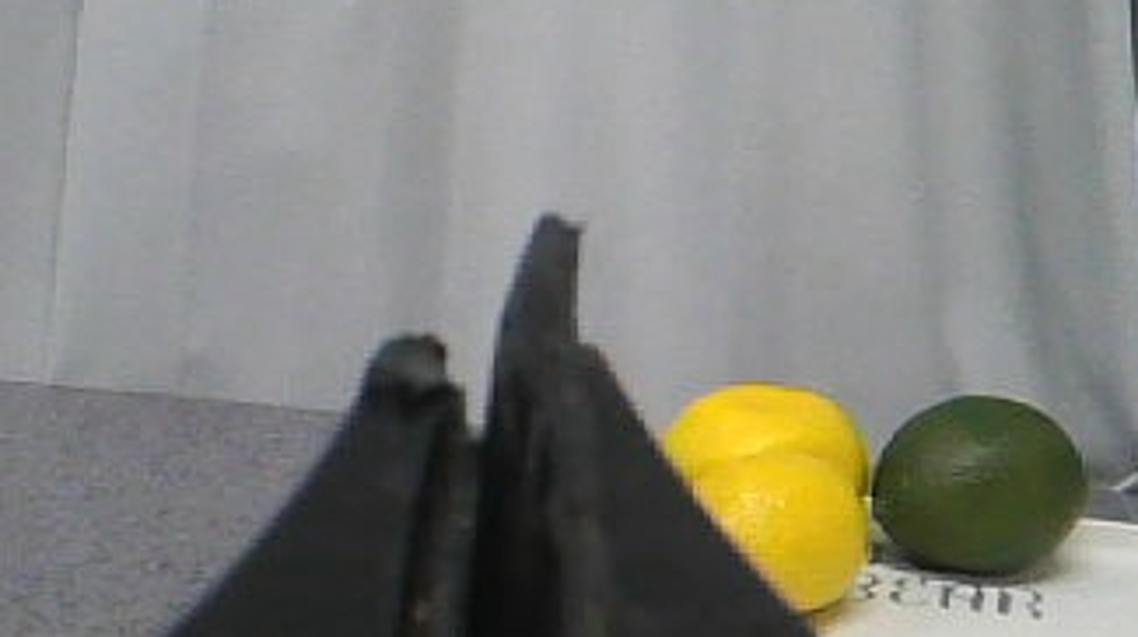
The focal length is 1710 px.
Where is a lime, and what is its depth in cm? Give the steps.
Location: (982, 481)
Endpoints: (980, 397), (980, 572)
Span in the image = 572 − 397 = 175 px
True span ≈ 6.6 cm
Depth = focal length × true span ÷ span in the image = 1710 × 6.6 ÷ 175 = 64.5 cm
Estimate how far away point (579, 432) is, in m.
0.10
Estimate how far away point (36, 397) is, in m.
0.80
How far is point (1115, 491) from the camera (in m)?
0.82
